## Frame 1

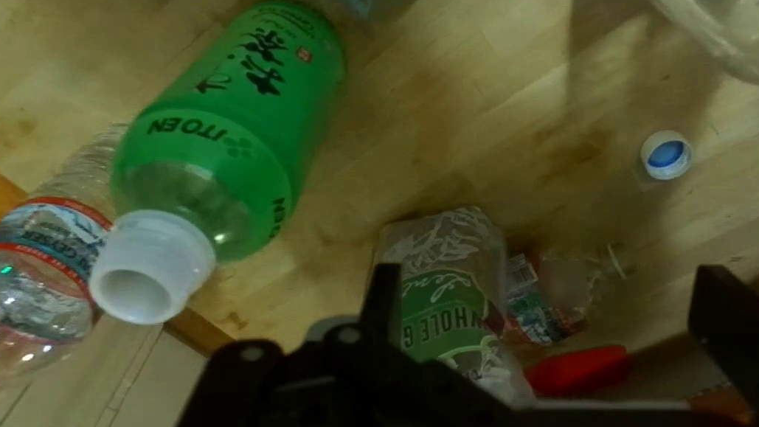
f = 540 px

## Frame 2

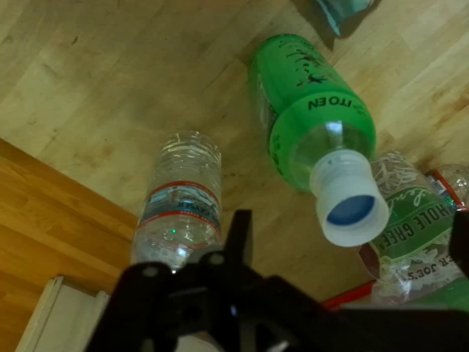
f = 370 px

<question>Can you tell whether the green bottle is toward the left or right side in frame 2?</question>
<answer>right</answer>
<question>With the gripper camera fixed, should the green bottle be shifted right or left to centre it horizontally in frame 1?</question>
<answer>right</answer>
